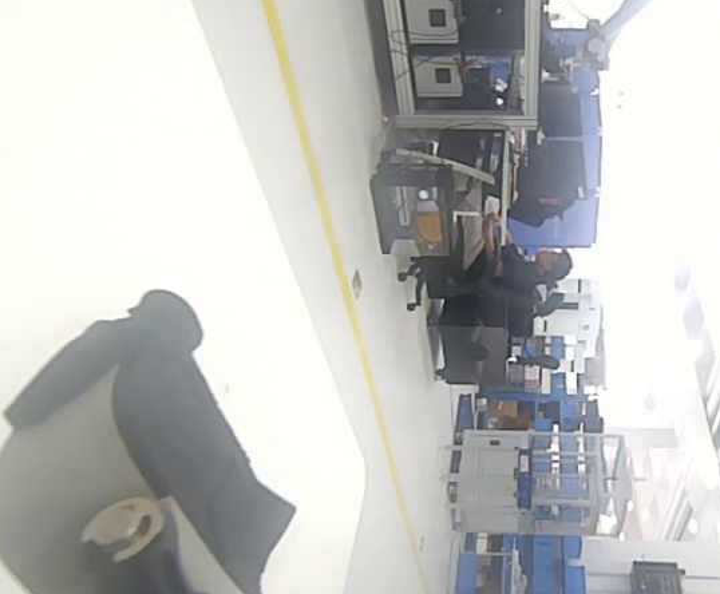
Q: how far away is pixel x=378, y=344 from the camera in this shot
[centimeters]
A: 351 centimeters.
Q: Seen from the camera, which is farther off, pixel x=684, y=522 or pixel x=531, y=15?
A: Pixel x=684, y=522.
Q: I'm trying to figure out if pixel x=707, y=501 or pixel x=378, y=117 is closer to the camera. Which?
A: Pixel x=378, y=117.
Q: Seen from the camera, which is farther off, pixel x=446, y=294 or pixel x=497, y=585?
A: Pixel x=497, y=585.
